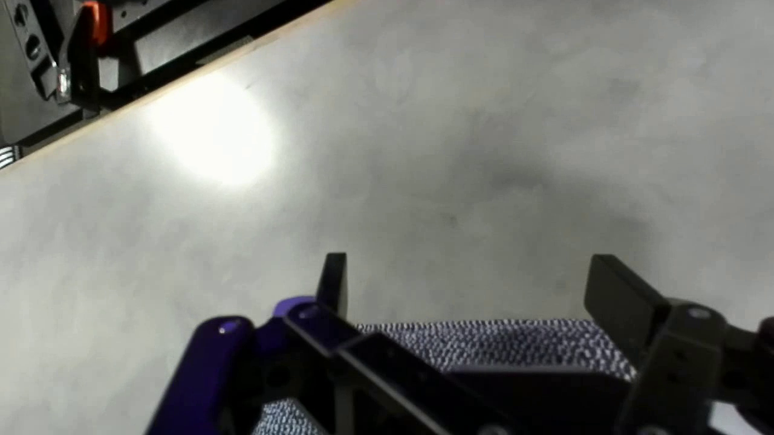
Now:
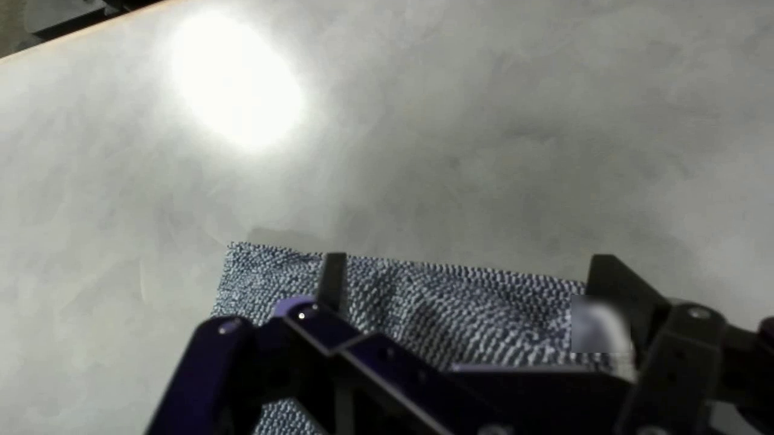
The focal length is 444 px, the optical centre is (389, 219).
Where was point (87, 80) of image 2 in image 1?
[78, 185]
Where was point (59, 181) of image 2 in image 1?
[67, 289]
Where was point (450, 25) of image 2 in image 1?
[421, 88]
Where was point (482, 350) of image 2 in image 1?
hidden
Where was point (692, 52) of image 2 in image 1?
[652, 86]
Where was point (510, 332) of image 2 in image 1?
hidden
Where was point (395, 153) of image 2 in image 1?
[392, 219]
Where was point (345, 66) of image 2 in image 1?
[328, 140]
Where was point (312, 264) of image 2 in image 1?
hidden
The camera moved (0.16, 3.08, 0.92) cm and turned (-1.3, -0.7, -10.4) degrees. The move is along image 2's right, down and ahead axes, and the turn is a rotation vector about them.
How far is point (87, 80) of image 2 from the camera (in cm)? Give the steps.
Match in image 1: (78, 185)
Lens distortion: small
With the camera's turn undone = (78, 185) rotated by (1.3, 0.7, 10.4) degrees = (97, 120)
Shift in y = 120 - 80 = 40 px
Pixels from centre = 120 - 219 = -99 px
Depth = (focal length * move down - pixels from centre * move ahead) / shift = (444 * 3.08 - (-99) * 0.92) / 40 = (1367.52 - (-91.08)) / 40 = 1458.6 / 40 = 36.5 cm
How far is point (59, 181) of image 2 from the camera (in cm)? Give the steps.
Match in image 1: (67, 289)
Lens distortion: small
With the camera's turn undone = (67, 289) rotated by (1.3, 0.7, 10.4) degrees = (69, 220)
Shift in y = 220 - 181 = 39 px
Pixels from centre = 220 - 219 = 1 px
Depth = (focal length * move down - pixels from centre * move ahead) / shift = (444 * 3.08 - 1 * 0.92) / 39 = (1367.52 - 0.92) / 39 = 1366.6 / 39 = 35.0 cm
